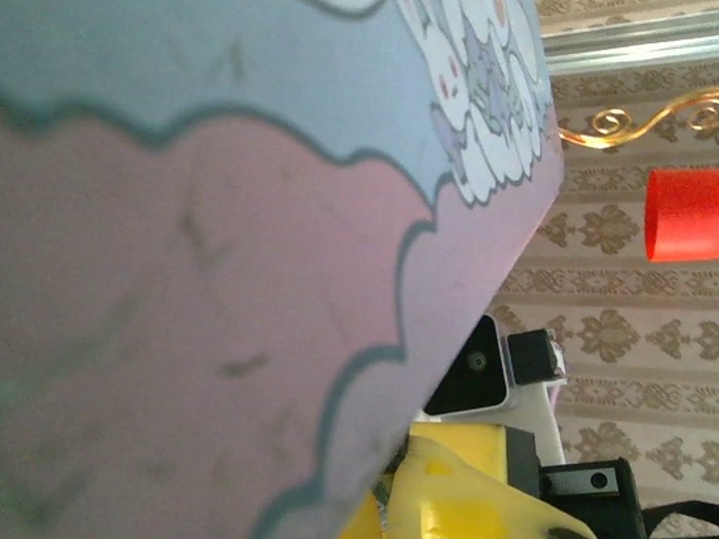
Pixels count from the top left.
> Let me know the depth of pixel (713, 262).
60.9 cm
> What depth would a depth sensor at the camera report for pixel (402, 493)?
7.3 cm
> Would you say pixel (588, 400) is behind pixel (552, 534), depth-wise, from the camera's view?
yes
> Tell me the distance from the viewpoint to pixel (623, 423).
60.4 cm
